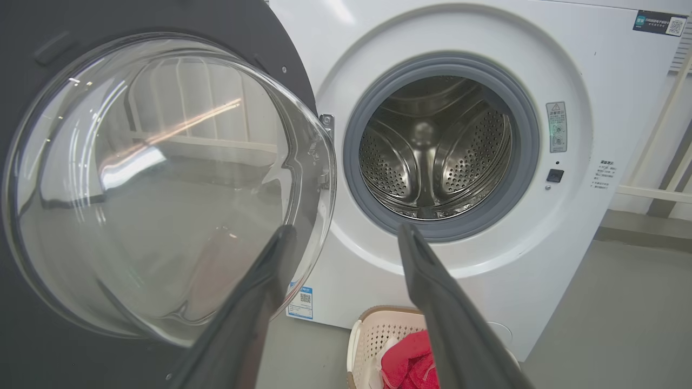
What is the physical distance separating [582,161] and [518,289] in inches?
10.14

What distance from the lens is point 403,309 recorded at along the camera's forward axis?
1.894ft

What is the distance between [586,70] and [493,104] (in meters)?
0.12

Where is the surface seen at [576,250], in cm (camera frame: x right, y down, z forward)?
(40.4, 7.7, 44.9)

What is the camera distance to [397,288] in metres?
0.59

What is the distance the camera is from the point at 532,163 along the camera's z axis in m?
0.43

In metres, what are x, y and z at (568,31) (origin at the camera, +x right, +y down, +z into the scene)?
(0.299, -0.239, 0.336)

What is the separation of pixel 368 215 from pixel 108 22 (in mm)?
455

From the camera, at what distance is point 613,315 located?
837 millimetres

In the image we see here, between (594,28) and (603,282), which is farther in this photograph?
(603,282)

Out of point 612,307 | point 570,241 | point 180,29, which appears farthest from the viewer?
point 612,307

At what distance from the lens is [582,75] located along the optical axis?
1.165 ft

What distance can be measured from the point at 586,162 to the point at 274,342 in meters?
0.70

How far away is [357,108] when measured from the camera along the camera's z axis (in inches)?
18.04

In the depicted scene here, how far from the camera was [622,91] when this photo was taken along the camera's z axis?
0.34 meters

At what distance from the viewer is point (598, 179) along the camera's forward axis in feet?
1.32

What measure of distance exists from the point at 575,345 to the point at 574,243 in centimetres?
49.1

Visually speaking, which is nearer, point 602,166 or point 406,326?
point 602,166

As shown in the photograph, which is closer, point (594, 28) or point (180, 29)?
point (180, 29)

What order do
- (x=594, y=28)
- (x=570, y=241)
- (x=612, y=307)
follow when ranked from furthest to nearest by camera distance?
1. (x=612, y=307)
2. (x=570, y=241)
3. (x=594, y=28)

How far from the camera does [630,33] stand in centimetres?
30.9

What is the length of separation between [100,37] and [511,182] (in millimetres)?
549

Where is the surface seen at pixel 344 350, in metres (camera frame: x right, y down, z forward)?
(-0.006, 0.341, 0.621)
